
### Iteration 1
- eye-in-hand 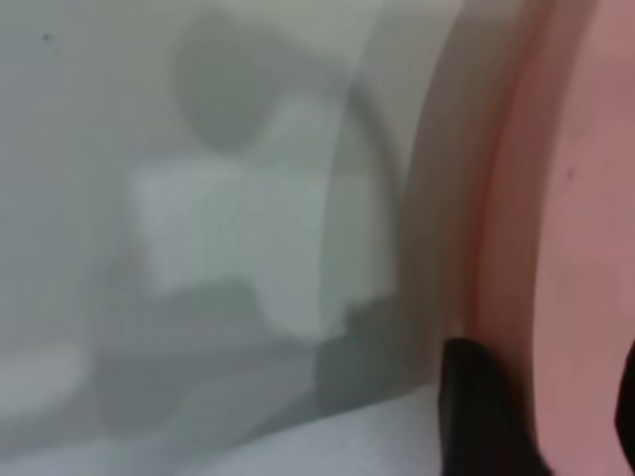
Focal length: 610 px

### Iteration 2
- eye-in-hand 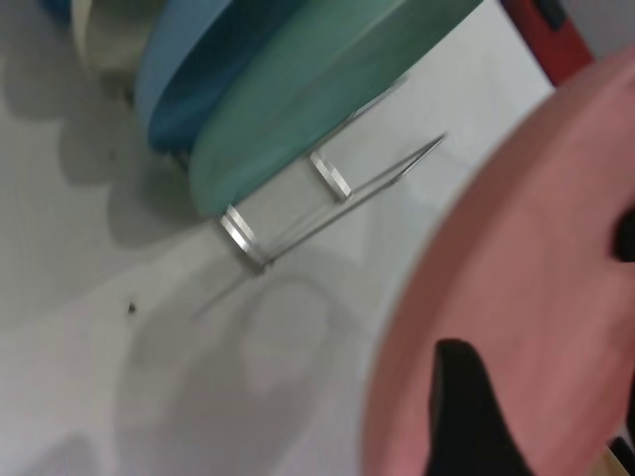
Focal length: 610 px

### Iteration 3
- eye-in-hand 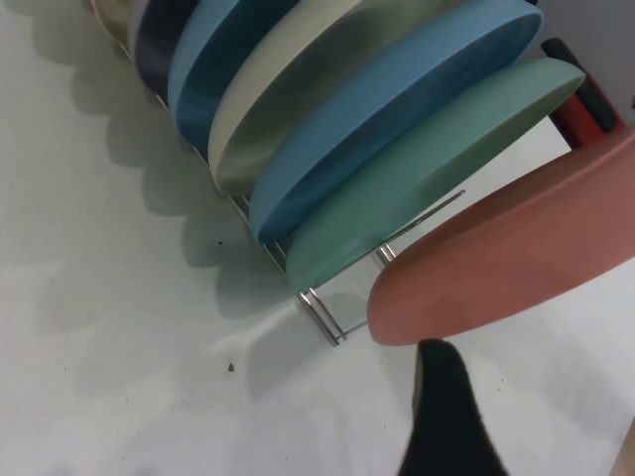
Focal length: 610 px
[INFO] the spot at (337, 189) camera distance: 28.8 centimetres
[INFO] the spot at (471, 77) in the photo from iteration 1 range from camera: 12.4 centimetres
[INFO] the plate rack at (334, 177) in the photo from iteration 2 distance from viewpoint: 39.2 centimetres
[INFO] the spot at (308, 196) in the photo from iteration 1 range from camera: 11.1 centimetres
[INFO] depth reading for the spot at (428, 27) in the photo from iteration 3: 25.9 centimetres
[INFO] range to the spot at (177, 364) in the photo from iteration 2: 29.8 centimetres
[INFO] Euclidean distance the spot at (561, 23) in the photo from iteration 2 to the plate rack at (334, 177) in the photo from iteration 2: 90.9 centimetres
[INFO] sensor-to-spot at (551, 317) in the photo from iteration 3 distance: 54.1 centimetres
